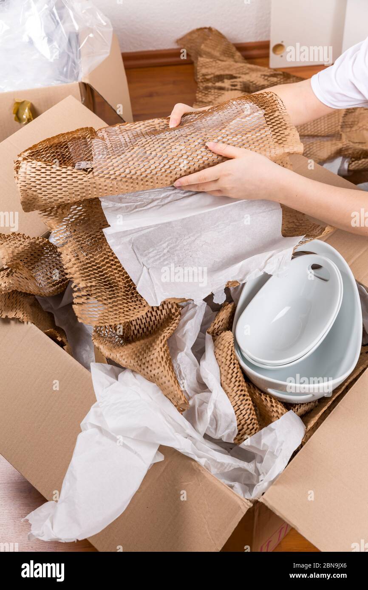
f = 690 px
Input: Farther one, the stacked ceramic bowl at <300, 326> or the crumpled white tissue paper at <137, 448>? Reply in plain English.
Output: Of the stacked ceramic bowl at <300, 326> and the crumpled white tissue paper at <137, 448>, the one farther from the camera is the stacked ceramic bowl.
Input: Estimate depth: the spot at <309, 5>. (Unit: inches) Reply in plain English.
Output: The depth of the spot at <309, 5> is 59.2 inches.
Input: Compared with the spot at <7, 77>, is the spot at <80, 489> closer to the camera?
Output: Yes
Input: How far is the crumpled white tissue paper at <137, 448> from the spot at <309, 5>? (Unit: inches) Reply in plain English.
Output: The 3D distance between the crumpled white tissue paper at <137, 448> and the spot at <309, 5> comes to 43.0 inches.
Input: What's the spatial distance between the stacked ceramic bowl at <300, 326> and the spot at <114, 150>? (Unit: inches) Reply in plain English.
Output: The segment joining the stacked ceramic bowl at <300, 326> and the spot at <114, 150> has a length of 15.1 inches.
